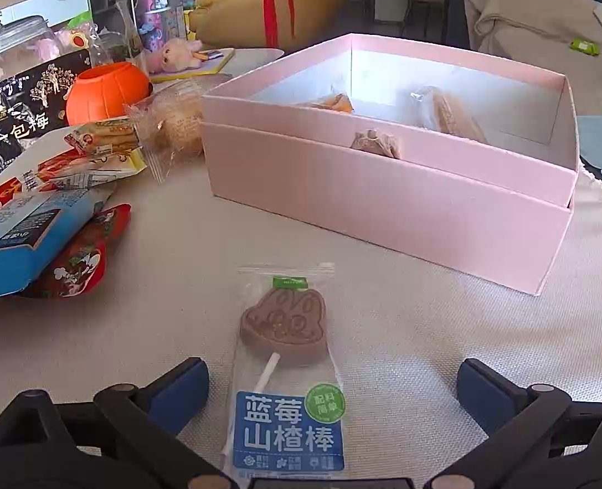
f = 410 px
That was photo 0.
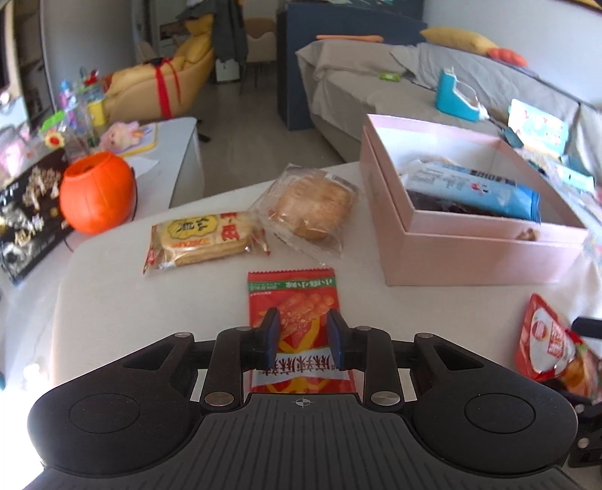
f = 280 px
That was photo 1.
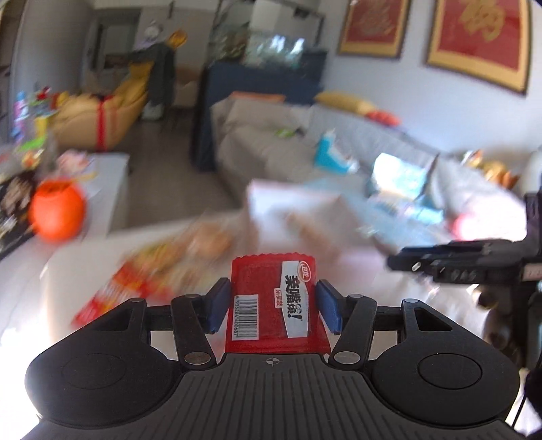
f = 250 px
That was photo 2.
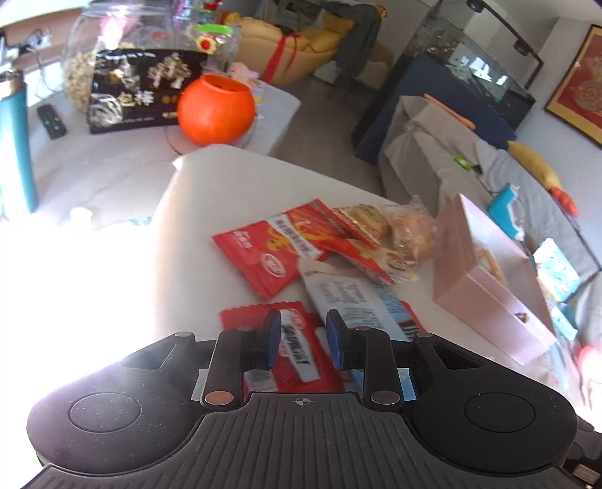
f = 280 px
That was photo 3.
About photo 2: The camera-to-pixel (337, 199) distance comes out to 514 mm.
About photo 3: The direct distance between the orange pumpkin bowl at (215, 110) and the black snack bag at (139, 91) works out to 170 mm.
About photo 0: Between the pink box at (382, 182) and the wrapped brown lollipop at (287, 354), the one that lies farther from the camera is the pink box.
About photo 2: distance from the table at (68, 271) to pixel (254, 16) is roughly 3564 mm
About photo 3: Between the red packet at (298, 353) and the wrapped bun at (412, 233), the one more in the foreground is the red packet.
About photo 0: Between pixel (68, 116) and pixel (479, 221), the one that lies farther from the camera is pixel (68, 116).
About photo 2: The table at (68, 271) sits 265 mm from the camera.
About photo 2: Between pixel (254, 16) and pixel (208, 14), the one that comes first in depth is pixel (254, 16).
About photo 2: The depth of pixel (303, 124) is 1803 mm.
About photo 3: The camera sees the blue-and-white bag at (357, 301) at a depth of 202 mm.
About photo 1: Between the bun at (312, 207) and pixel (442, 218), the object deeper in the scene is the bun at (312, 207).
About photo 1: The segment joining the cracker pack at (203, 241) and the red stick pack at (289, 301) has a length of 92 mm.
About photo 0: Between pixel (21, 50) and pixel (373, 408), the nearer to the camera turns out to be pixel (373, 408).
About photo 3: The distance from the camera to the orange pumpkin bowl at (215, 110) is 428 mm.
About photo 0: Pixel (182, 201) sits 254 mm from the camera.
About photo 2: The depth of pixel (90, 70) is 2697 mm.
